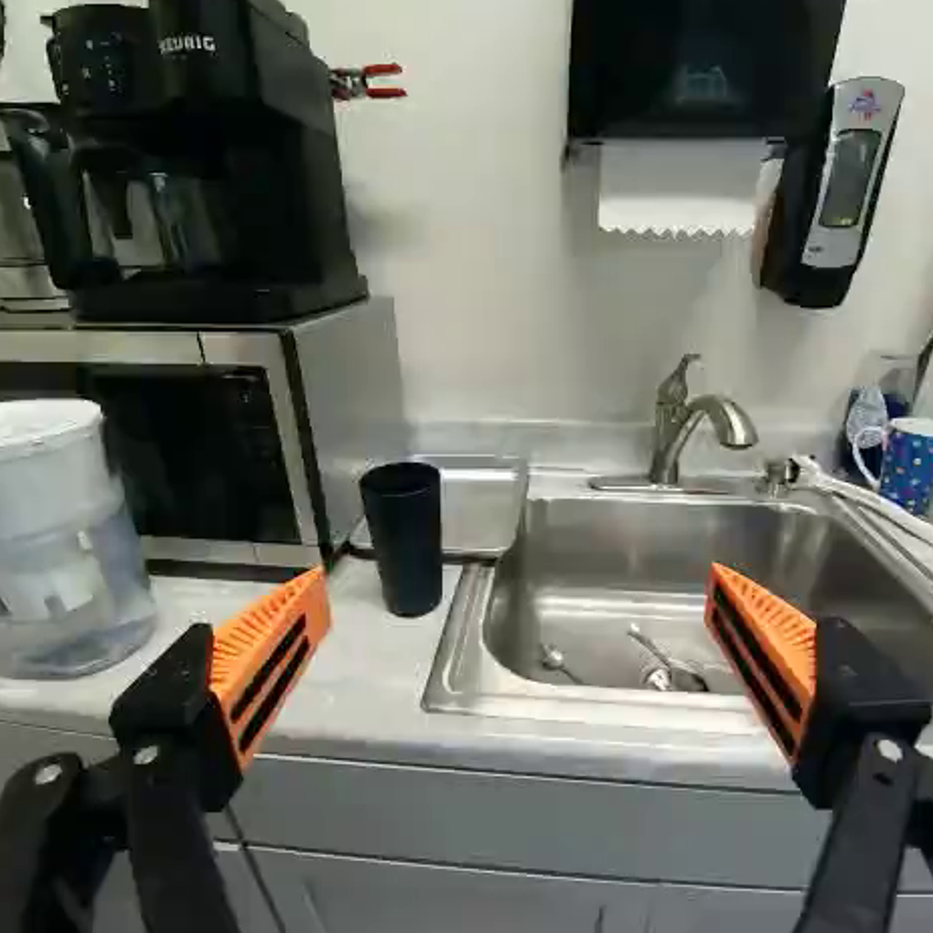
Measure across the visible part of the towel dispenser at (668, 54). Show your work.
Real size: about 28.9 cm
Edge pixels: (572, 54), (833, 54)
Size in the image = 833 - 572 = 261 px
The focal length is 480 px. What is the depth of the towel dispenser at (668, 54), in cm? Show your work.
Depth = focal length * real size / size in the image = 480 * 28.9 / 261 = 53.1 cm
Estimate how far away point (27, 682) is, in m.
0.476
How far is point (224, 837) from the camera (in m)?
0.499
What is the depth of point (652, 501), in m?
0.822
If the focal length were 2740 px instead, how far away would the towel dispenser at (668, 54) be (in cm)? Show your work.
Depth = focal length * real size / size in the image = 2740 * 28.9 / 261 = 303.4 cm
